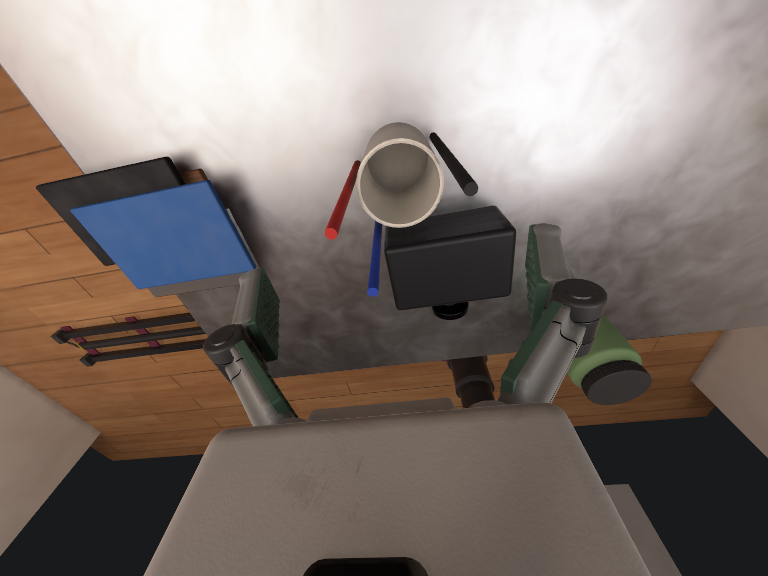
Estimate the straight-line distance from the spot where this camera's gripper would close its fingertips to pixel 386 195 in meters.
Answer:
0.259

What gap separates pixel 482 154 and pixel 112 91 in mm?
470

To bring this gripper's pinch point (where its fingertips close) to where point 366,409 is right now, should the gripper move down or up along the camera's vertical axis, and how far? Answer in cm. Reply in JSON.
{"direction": "down", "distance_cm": 4.1}

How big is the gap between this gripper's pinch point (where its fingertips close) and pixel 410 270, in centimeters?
23.7

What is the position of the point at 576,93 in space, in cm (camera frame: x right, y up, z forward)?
(23.1, 23.3, 34.6)

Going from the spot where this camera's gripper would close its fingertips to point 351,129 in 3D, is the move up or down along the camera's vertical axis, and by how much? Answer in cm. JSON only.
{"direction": "up", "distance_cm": 19.3}

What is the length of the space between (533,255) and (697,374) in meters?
2.709

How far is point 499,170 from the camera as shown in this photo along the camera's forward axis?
0.400 meters

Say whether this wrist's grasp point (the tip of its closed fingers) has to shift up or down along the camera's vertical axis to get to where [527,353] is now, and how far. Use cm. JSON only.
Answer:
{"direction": "down", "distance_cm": 3.1}

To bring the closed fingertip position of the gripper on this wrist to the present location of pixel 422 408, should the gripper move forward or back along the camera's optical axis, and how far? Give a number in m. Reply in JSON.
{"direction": "back", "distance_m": 0.092}

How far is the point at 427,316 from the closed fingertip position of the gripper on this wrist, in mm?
416

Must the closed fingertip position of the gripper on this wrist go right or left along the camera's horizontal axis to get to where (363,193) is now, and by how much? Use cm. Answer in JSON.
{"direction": "left", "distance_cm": 2.7}

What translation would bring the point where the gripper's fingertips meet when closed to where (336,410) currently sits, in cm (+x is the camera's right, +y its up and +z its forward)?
(-1.6, -4.1, -8.8)

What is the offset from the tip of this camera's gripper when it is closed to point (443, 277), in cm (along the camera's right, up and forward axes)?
(7.7, 0.2, 24.0)

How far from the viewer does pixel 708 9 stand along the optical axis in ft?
0.990

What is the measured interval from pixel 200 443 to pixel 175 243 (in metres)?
2.941

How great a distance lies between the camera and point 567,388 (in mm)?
2020

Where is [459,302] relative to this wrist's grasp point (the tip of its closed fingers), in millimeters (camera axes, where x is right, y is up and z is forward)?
(106, -33, 267)

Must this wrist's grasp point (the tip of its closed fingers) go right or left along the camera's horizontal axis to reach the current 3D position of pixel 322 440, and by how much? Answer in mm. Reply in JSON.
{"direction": "left", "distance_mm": 17}

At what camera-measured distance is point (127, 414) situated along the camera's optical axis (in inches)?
91.73
